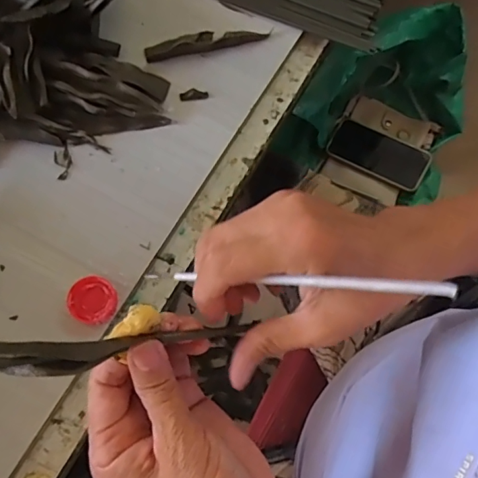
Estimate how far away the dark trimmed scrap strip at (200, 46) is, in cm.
40.3
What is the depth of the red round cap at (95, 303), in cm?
33.3
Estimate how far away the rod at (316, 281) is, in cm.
23.1
